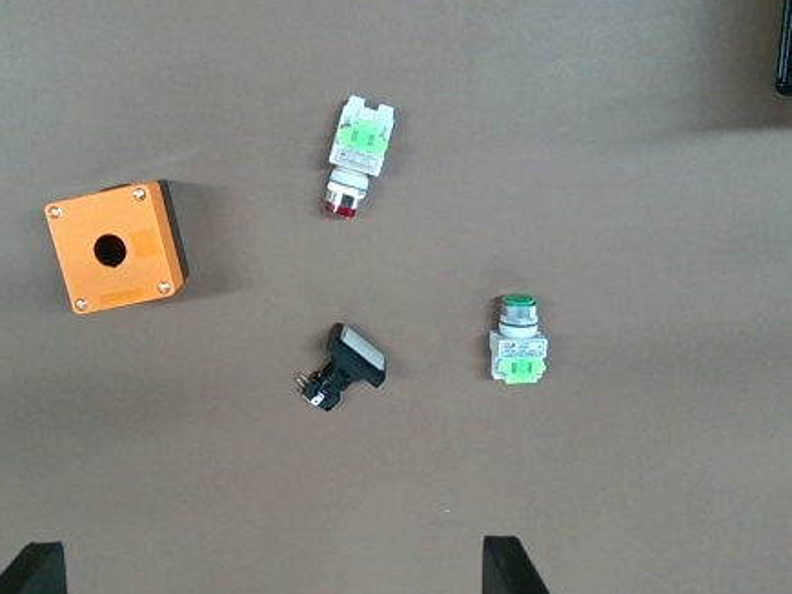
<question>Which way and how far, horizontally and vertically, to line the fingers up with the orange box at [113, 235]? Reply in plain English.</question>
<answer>To face the orange box head-on, the hand should translate 13.2 cm left and 7.0 cm up.</answer>
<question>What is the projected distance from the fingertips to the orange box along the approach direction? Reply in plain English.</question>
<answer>Only counting the approach direction, the orange box is forward of the fingertip plane by 31.8 cm.</answer>
